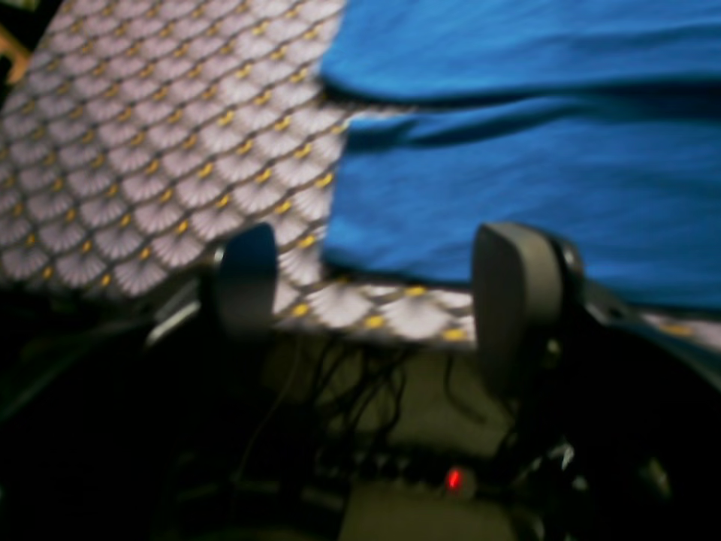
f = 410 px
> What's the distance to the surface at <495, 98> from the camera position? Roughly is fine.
roughly 0.24 m
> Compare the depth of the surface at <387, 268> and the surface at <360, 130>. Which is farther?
the surface at <360, 130>
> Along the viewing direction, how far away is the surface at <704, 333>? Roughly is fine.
roughly 0.18 m
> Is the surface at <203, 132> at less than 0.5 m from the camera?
yep
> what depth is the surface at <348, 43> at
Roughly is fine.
roughly 0.28 m
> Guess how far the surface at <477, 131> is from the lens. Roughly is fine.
roughly 0.24 m
